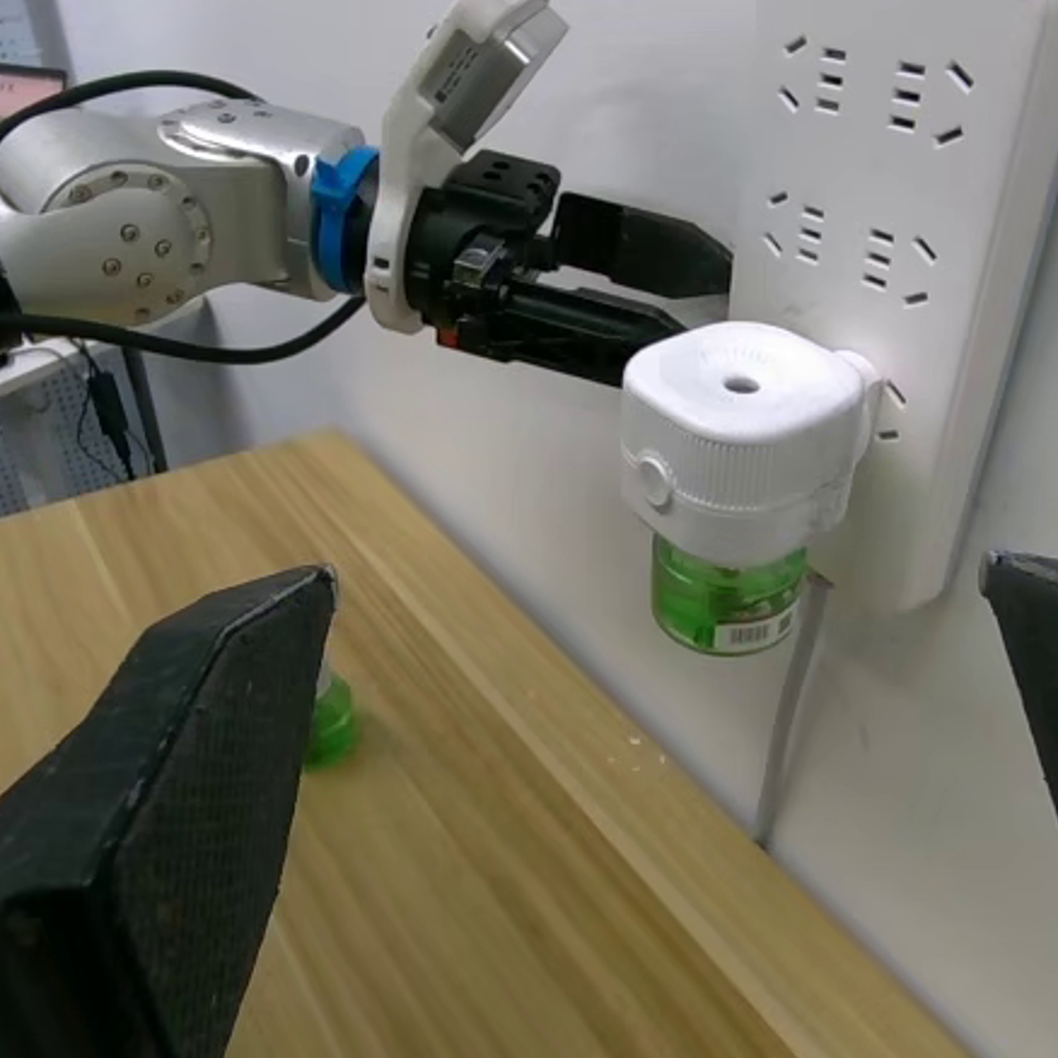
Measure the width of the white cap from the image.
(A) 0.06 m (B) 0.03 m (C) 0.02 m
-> A
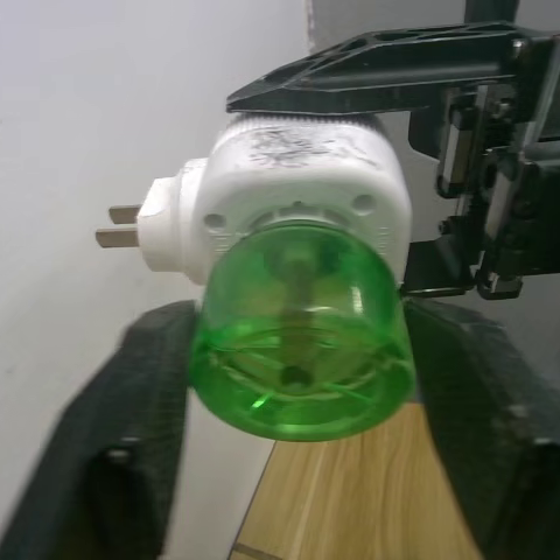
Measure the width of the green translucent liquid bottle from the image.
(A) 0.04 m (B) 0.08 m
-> A
